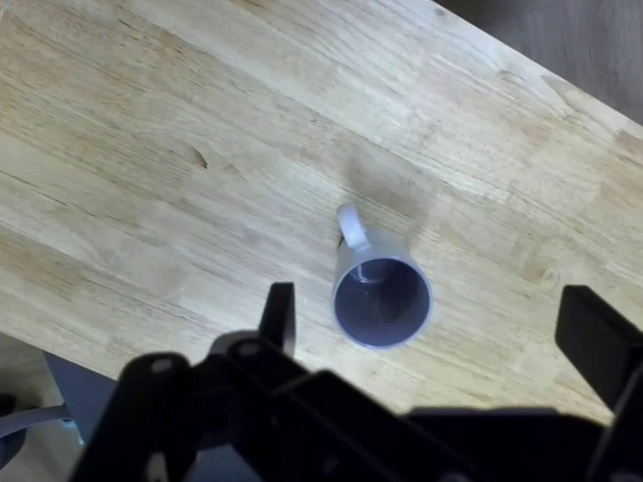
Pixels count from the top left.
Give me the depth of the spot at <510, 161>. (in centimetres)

about 49.6 centimeters

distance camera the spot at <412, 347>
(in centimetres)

about 56.1 centimeters

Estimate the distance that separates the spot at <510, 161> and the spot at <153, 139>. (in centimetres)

about 36.1 centimeters

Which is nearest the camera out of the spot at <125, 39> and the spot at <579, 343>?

the spot at <579, 343>

